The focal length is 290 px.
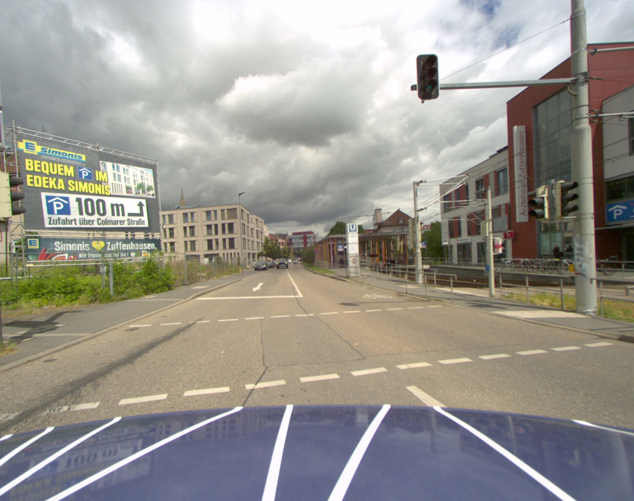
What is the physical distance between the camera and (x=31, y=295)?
9.79 metres

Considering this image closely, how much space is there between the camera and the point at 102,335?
615cm

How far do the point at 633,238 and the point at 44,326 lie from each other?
113ft

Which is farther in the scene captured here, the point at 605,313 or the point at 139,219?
the point at 139,219

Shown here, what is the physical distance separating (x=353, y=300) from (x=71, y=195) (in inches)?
543

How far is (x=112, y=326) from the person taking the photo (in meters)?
7.07

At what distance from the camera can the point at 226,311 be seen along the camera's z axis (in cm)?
936

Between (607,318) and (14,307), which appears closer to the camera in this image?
(607,318)

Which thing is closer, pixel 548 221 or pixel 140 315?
pixel 548 221

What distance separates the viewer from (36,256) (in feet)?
32.7

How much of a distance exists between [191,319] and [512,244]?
34.2 meters

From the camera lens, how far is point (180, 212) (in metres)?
65.2

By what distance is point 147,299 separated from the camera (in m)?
11.7

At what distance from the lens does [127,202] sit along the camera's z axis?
14.5m

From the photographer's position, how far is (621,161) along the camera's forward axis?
876 inches

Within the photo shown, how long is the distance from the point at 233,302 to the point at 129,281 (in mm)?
4968

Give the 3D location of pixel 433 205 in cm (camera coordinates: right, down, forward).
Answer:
(644, -252, 1705)

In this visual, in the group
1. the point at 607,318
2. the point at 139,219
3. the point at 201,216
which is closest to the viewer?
the point at 607,318

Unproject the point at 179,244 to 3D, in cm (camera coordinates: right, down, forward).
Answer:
(-3312, -145, 6527)

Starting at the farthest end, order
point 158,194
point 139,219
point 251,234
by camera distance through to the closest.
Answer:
1. point 251,234
2. point 158,194
3. point 139,219

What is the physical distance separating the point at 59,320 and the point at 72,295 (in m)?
3.17

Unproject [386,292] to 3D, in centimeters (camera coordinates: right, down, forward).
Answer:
(320, 202, 1392)

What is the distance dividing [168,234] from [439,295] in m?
67.1
